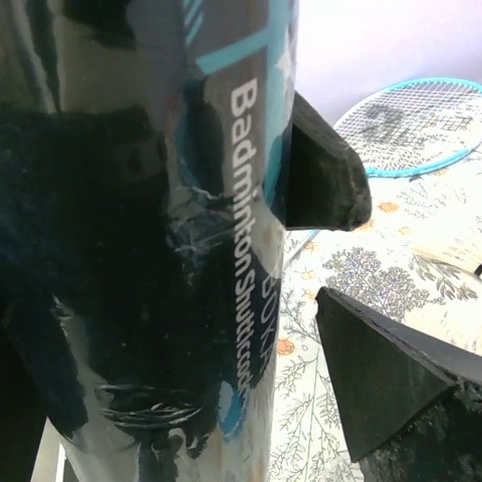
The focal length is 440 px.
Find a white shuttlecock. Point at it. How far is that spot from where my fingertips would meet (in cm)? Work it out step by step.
Where the fingertips would meet: at (191, 299), depth: about 14.9 cm
White shuttlecock: at (448, 243), depth: about 40.2 cm
Forward = object depth - fingertip depth = 40.2 - 14.9 = 25.3 cm
Right of the fingertips: about 23.8 cm
Down from the fingertips: about -2.1 cm
Total distance = sqrt(forward^2 + right^2 + down^2) = sqrt(25.3^2 + 23.8^2 + (-2.1)^2) = 34.8 cm
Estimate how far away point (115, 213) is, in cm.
6.2
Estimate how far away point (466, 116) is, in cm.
57.8
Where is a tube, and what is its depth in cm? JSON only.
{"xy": [96, 109], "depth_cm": 5.4}
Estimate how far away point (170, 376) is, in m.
0.082
